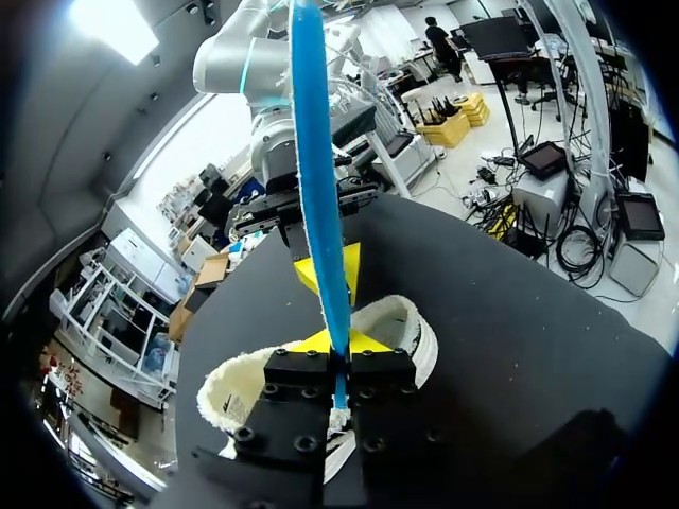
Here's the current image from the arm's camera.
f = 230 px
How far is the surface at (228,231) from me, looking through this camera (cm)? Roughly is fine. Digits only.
139

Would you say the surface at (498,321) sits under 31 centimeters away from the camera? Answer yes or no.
yes

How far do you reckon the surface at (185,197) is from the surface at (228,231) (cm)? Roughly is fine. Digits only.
343

